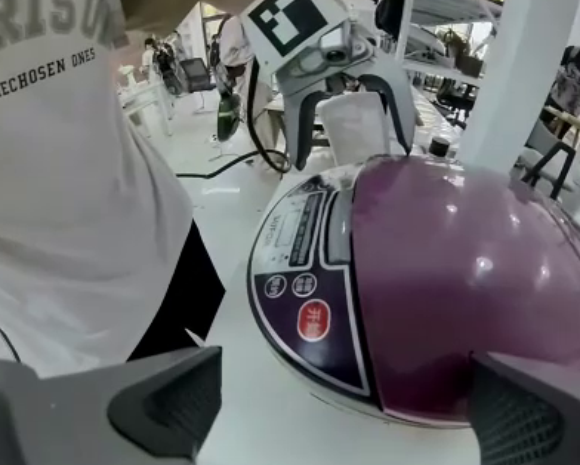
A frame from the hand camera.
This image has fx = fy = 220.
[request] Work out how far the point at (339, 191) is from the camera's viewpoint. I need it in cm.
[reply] about 18.7 cm
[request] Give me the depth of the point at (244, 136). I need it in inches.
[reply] about 104.0 in
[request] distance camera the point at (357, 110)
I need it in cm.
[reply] about 83.1 cm
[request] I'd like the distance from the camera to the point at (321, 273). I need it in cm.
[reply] about 13.4 cm
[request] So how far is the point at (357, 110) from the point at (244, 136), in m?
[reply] about 2.092 m
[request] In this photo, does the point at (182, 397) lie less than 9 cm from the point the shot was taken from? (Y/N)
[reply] Y
